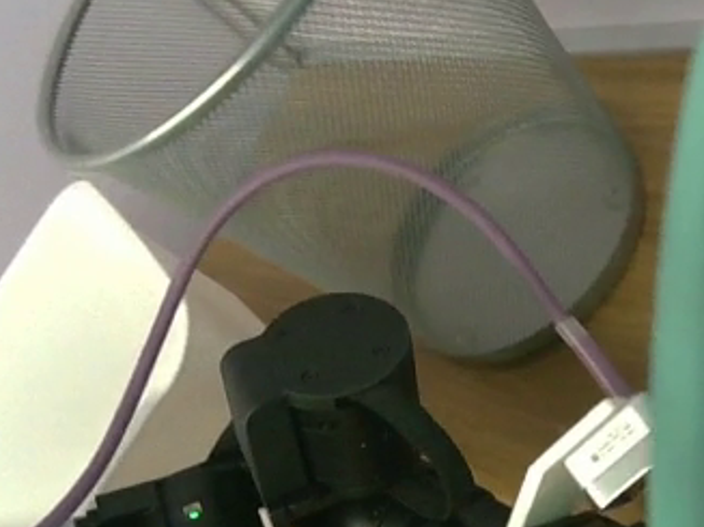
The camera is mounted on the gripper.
**Question:** At what distance from the camera does the surface at <207, 26> appear, in cm?
**Answer:** 52.2 cm

**Question:** Looking from the camera, how much further away is the surface at <175, 31> than the surface at <345, 474>, in cm?
**Answer:** 19.7 cm

**Question:** How much distance separates the camera from the surface at <160, 138>, in cm?
**Answer:** 35.4 cm

**Question:** What depth does the camera see the surface at <110, 250> at, in cm?
**Answer:** 66.4 cm

**Question:** Find the distance between the surface at <160, 138> and the surface at <345, 474>. Measure in cm.
**Answer:** 15.2 cm

**Question:** how far is it the surface at <227, 433> to the surface at <405, 491>
Measure in cm.
**Answer:** 8.4 cm

**Question:** Give the depth of the surface at <227, 433> relative to the camera. Measure in cm.
**Answer:** 36.4 cm

**Question:** How far does the surface at <405, 491> lie from the point of view of this shot, in cm?
**Answer:** 32.7 cm

